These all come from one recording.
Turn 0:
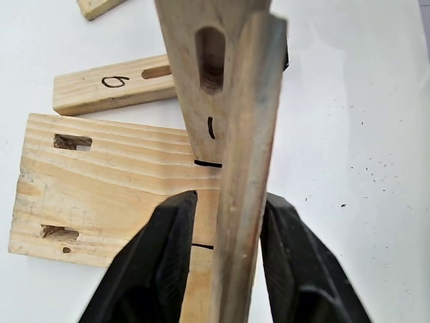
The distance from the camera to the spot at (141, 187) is 15.4 centimeters.
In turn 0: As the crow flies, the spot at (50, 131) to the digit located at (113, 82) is 6.5 centimeters.
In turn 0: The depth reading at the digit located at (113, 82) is 18.1 centimeters.
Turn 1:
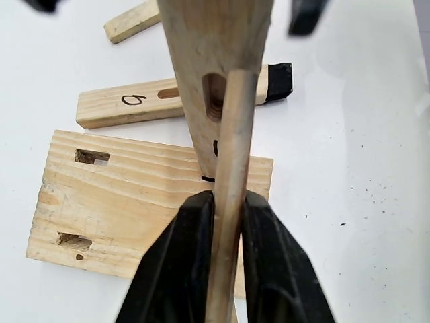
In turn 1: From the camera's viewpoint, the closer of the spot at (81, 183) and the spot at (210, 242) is the spot at (210, 242).
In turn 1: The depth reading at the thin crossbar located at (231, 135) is 8.1 centimeters.
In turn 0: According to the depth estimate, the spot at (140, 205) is 15.3 centimeters from the camera.
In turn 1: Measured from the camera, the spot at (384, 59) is 22.5 centimeters away.
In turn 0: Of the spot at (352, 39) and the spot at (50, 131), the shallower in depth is the spot at (50, 131).
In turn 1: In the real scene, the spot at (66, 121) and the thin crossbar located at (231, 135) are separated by 23.9 centimeters, point to point.
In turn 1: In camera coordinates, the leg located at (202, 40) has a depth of 7.0 centimeters.
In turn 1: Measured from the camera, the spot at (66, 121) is 23.2 centimeters away.
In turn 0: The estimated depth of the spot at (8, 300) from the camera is 19.5 centimeters.
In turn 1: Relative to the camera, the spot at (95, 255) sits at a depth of 18.8 centimeters.
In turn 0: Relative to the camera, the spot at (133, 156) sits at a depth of 15.7 centimeters.
